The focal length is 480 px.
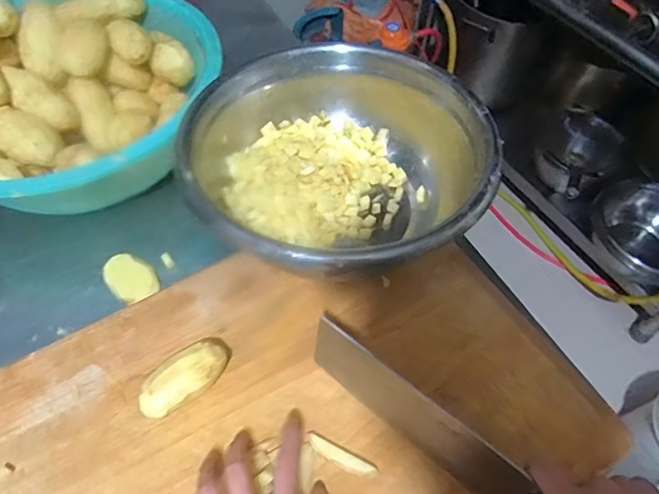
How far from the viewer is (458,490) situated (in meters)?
0.42

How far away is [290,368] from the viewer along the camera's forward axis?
1.567 feet

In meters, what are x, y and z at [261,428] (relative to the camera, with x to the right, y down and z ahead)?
(-0.063, 0.169, 0.444)

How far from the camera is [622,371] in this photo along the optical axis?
1.50 m

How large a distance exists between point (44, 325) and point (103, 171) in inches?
7.20

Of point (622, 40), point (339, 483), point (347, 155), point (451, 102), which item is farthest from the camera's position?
point (622, 40)

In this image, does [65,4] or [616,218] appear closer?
[65,4]

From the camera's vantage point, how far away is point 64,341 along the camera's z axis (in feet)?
1.57

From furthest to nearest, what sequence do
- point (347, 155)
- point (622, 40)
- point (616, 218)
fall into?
point (616, 218), point (622, 40), point (347, 155)

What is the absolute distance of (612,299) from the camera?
1373 millimetres

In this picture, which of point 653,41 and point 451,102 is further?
point 653,41

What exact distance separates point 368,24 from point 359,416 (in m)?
1.17

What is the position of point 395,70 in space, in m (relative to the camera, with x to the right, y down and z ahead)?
(0.081, -0.217, 0.589)

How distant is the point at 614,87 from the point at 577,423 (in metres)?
1.35

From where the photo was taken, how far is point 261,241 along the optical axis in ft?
1.36

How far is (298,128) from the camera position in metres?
0.62

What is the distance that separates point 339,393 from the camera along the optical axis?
0.47 metres

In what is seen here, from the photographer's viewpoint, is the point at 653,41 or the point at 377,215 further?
the point at 653,41

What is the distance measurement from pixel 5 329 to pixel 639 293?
1.43 m

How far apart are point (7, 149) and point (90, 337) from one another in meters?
0.27

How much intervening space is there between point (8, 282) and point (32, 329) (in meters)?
0.07

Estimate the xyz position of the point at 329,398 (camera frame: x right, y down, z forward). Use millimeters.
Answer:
(0, 147, 463)

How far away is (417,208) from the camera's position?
589mm
